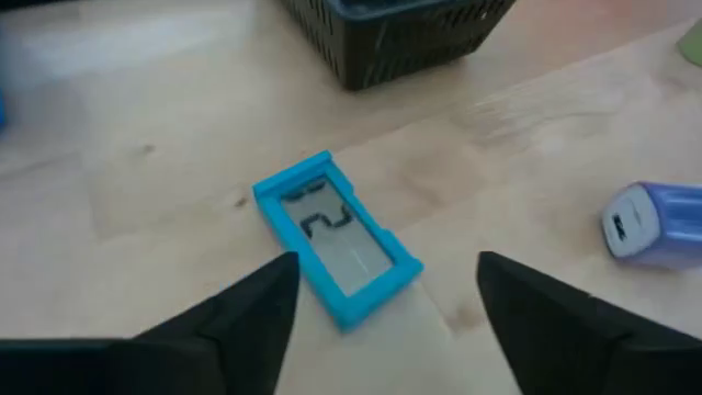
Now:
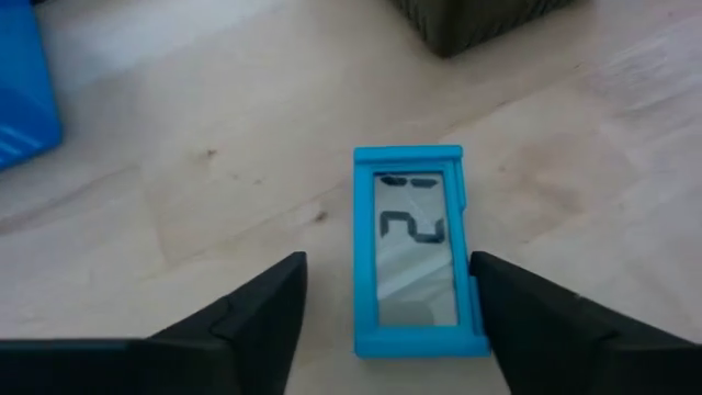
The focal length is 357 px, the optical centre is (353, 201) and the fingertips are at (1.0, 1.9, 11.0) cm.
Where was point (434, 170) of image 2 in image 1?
[319, 175]
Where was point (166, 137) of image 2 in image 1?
[107, 134]
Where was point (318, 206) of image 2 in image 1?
[239, 193]
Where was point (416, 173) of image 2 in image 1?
[308, 183]
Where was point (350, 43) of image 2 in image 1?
[278, 74]
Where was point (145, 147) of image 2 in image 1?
[86, 140]
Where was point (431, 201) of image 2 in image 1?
[329, 196]
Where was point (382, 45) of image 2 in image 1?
[304, 79]
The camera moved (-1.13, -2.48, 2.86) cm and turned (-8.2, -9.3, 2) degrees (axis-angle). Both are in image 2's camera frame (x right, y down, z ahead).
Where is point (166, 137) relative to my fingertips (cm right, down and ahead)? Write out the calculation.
Match in image 1: (107, 134)
Lens distortion: small
Corrected for the turn = (107, 134) rotated by (8.2, 9.3, -2) degrees = (175, 95)
Disparity in y = 95 - 137 = -42 px
Pixels from centre = 95 - 201 = -106 px
Depth = (focal length * move down - pixels from centre * move ahead) / disparity = (357 * (-2.48) - (-106) * 2.86) / (-42) = (-885.36 - (-303.16)) / (-42) = -582.2 / (-42) = 13.9 cm
Right of the camera = (x - centre x) * depth / focal length = (166 - 353) * 13.9 / 357 = -7.3 cm
Down from the camera = (y - centre y) * depth / focal length = (137 - 201) * 13.9 / 357 = -2.5 cm
Offset = (right, down, depth) - fingertips = (-7.3, -2.5, 13.9) - (1.0, 1.9, 11.0) = (-8.3, -4.4, 2.9) cm
Between the fingers? no
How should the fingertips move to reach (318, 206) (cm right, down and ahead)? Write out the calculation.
Match in image 1: (239, 193)
Lens distortion: small
Corrected for the turn = (239, 193) rotated by (8.2, 9.3, -2) degrees = (298, 145)
Disparity in y = 145 - 206 = -61 px
Pixels from centre = 145 - 201 = -56 px
Depth = (focal length * move down - pixels from centre * move ahead) / disparity = (357 * (-2.48) - (-56) * 2.86) / (-61) = (-885.36 - (-160.16)) / (-61) = -725.2 / (-61) = 11.9 cm
Right of the camera = (x - centre x) * depth / focal length = (318 - 353) * 11.9 / 357 = -1.2 cm
Down from the camera = (y - centre y) * depth / focal length = (206 - 201) * 11.9 / 357 = 0.2 cm
Offset = (right, down, depth) - fingertips = (-1.2, 0.2, 11.9) - (1.0, 1.9, 11.0) = (-2.2, -1.7, 0.9) cm
Between the fingers? maybe
